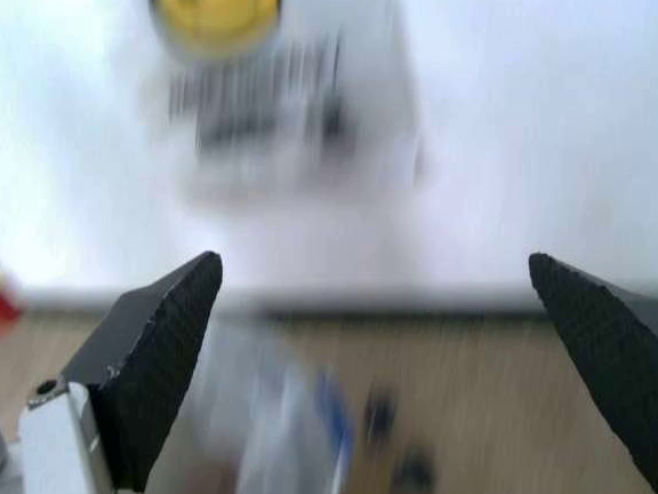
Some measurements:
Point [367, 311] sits 55.2 centimetres from the camera.
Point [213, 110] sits 39.7 centimetres from the camera.
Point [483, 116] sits 35.3 centimetres from the camera.
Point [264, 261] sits 54.5 centimetres from the camera.
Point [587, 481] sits 39.6 centimetres from the camera.
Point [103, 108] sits 46.1 centimetres from the camera.
